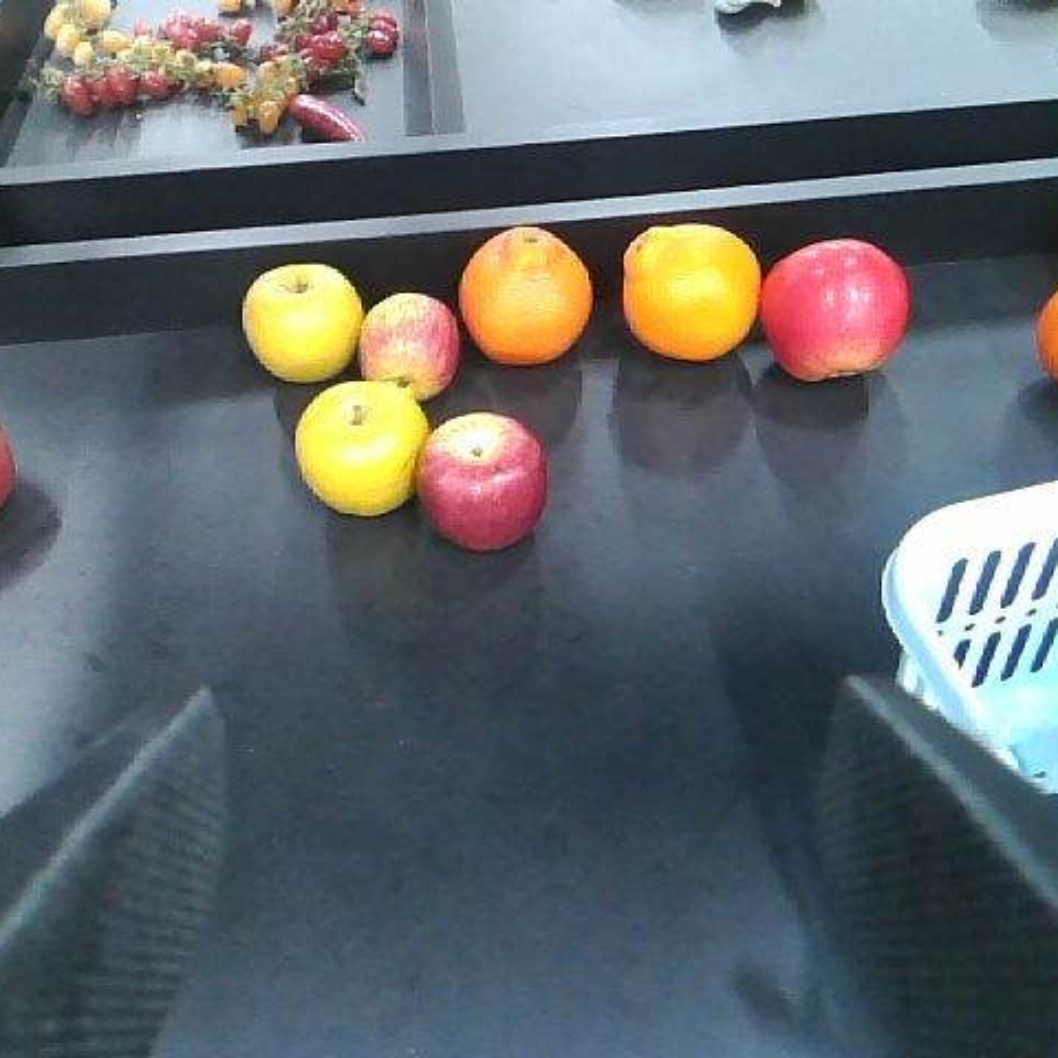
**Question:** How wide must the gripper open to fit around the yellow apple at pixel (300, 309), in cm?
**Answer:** That'd be about 7.6cm.

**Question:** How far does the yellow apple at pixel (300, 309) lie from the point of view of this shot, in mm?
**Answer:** 705mm, roughly.

